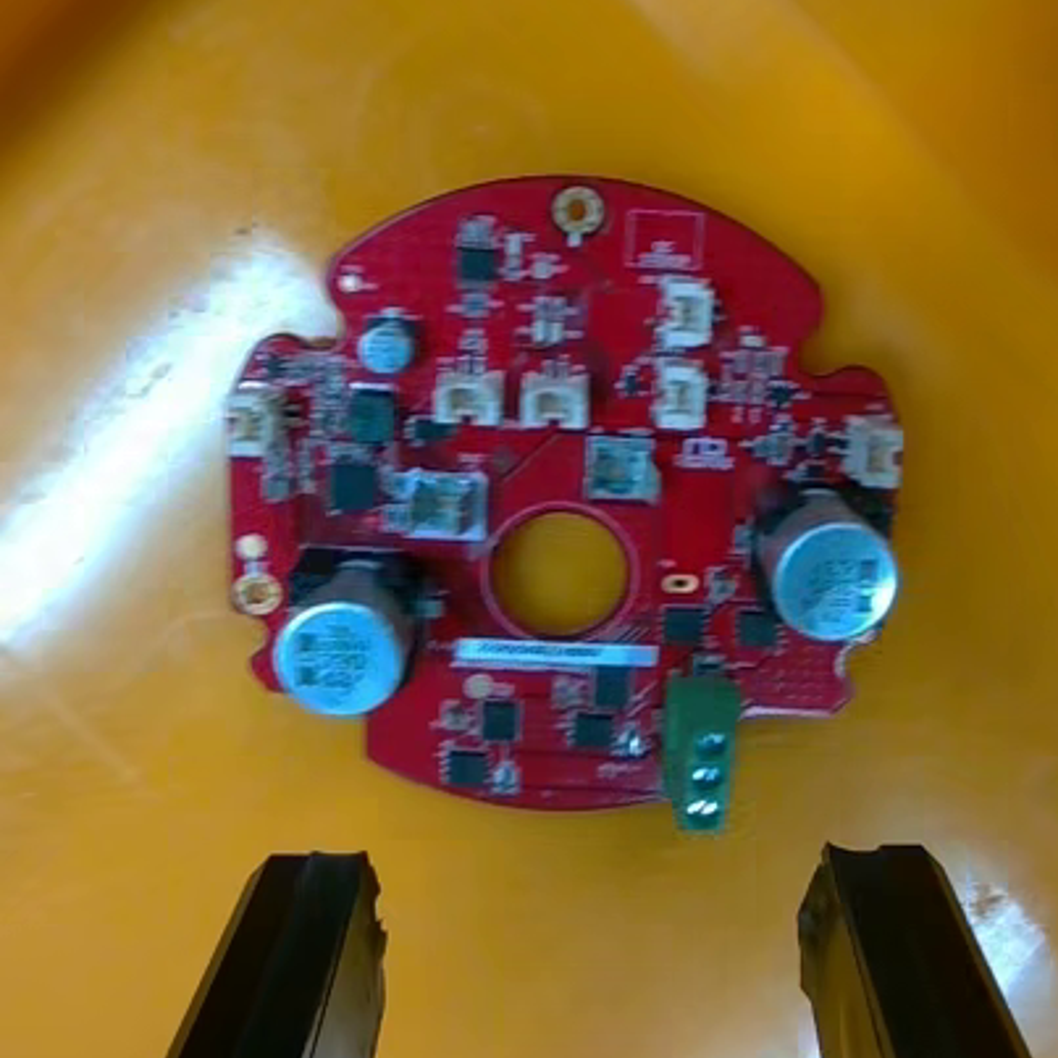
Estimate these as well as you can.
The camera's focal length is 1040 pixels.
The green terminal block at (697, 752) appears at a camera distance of 0.14 m.
